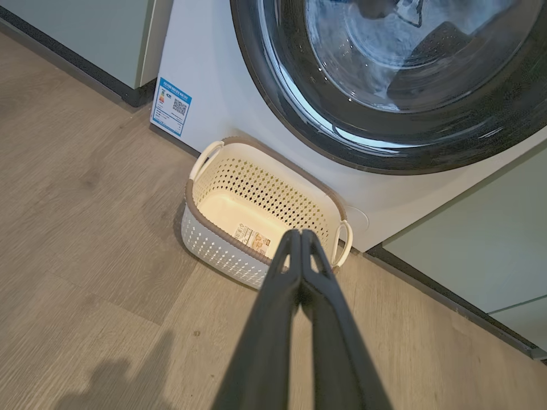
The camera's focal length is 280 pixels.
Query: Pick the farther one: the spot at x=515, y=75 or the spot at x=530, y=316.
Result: the spot at x=530, y=316
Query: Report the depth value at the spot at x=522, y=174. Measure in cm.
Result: 43 cm
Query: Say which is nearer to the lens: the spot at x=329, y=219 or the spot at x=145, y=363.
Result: the spot at x=145, y=363
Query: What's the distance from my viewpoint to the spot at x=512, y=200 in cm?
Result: 47 cm
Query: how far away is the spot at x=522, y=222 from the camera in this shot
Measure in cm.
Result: 50 cm
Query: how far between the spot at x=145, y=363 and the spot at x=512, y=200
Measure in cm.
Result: 68 cm
